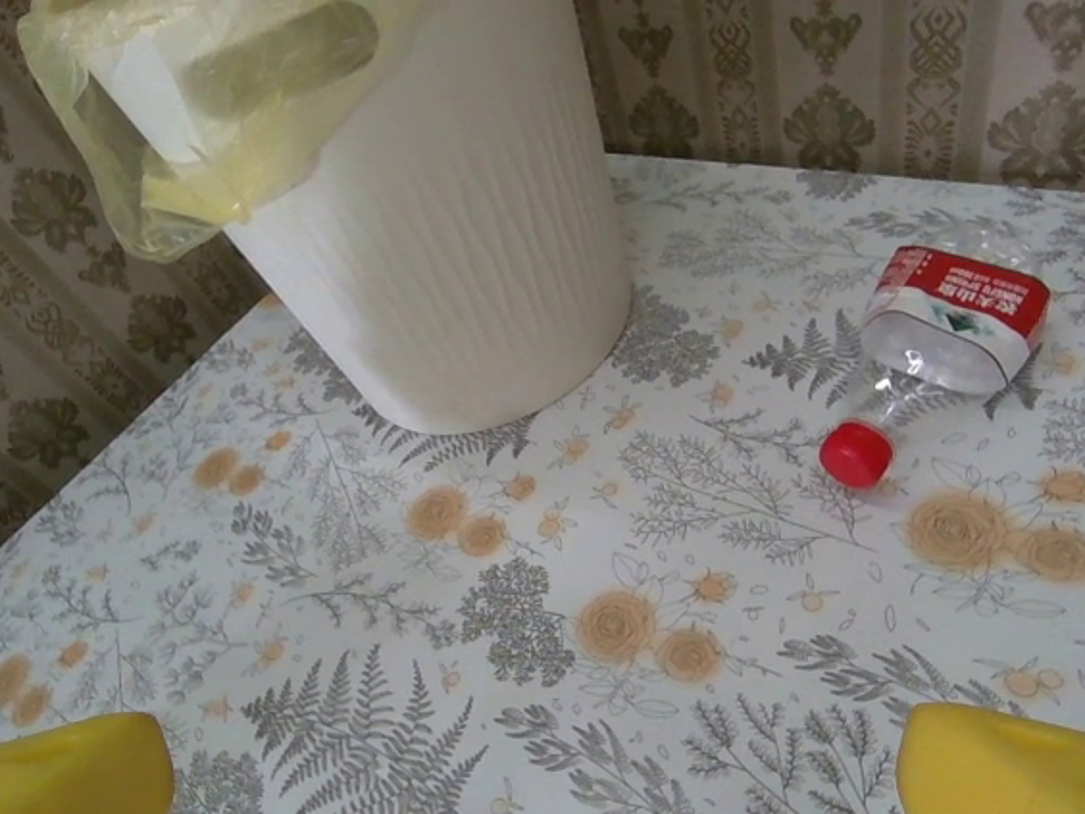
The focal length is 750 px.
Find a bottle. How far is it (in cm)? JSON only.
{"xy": [957, 308], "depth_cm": 39.2}
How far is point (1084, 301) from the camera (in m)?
0.418
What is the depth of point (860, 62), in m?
0.508
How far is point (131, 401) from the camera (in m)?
0.731
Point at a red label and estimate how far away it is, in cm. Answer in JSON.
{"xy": [991, 289], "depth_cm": 39.7}
